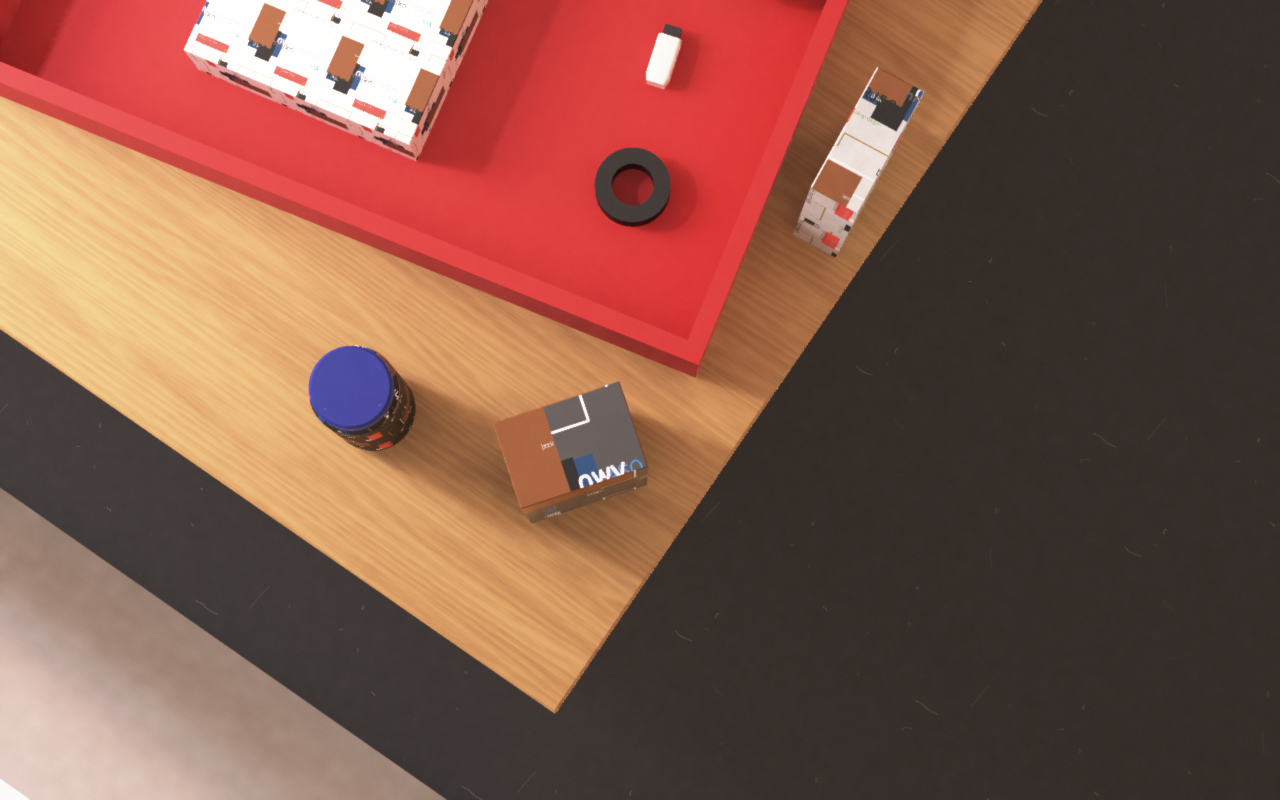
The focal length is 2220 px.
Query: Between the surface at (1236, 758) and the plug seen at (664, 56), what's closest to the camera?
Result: the plug seen at (664, 56)
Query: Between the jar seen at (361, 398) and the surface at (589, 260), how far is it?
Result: 0.24 meters
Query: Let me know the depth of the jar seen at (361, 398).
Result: 1.53 meters
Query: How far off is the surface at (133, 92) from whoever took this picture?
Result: 1.69 meters
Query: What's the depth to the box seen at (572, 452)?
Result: 1.50 meters
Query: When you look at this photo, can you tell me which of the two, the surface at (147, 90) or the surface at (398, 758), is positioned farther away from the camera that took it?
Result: the surface at (398, 758)
